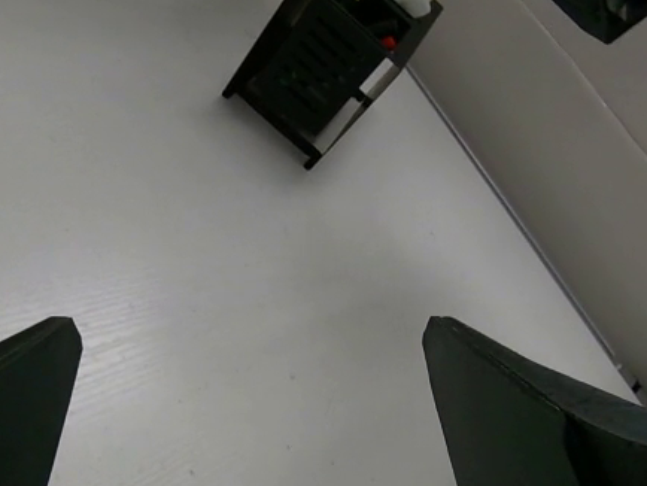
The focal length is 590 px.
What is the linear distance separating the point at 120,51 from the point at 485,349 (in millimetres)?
453

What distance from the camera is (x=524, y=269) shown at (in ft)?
2.289

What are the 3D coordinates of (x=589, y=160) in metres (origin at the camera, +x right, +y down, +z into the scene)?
(0.327, -0.101, 0.752)

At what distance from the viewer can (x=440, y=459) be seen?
0.449m

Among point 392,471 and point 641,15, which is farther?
point 392,471

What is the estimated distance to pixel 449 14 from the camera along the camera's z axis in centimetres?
82.8

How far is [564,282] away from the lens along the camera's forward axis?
0.759 metres

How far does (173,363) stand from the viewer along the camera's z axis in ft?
1.161

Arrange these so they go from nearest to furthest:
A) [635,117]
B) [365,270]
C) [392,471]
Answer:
[392,471] → [365,270] → [635,117]

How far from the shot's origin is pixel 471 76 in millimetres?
824

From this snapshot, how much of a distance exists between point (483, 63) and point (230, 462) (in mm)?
657

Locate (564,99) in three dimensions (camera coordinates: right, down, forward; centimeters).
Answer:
(29.7, -17.8, 75.6)

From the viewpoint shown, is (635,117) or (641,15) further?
(635,117)

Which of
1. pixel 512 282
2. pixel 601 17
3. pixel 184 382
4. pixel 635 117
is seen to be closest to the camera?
pixel 184 382

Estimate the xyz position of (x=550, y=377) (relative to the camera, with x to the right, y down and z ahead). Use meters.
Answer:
(0.038, 0.023, 0.102)

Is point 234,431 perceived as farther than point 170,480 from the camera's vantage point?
Yes

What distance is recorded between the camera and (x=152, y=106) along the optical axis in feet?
1.532

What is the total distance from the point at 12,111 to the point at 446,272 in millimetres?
413

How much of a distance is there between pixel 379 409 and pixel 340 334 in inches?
2.48

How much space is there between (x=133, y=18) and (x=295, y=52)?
153mm

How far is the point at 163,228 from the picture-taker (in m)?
0.406

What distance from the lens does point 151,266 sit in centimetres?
38.3

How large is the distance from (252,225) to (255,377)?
0.130m
